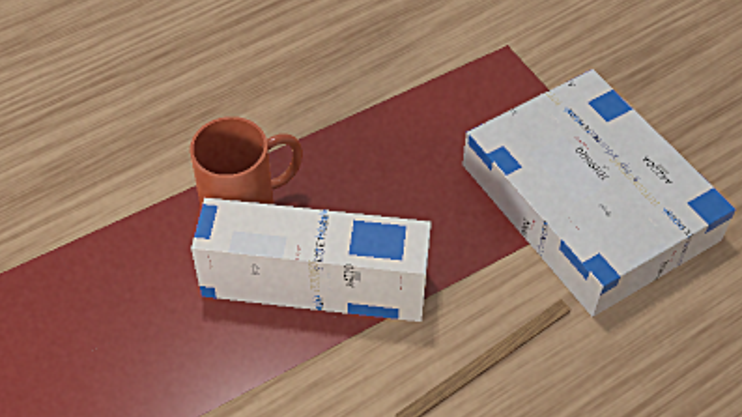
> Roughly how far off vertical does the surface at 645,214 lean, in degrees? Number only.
90
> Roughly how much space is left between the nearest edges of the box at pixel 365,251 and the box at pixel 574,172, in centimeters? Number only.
10.1
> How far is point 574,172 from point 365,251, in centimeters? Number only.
22.7
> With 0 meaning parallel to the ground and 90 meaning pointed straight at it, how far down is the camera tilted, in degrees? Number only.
55
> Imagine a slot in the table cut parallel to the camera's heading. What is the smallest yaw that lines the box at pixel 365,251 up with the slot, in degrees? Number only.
84
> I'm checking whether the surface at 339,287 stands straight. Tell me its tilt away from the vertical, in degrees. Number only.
0
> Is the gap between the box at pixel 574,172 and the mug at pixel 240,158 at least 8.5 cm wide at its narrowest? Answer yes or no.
Yes
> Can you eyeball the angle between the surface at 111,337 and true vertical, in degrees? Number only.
90
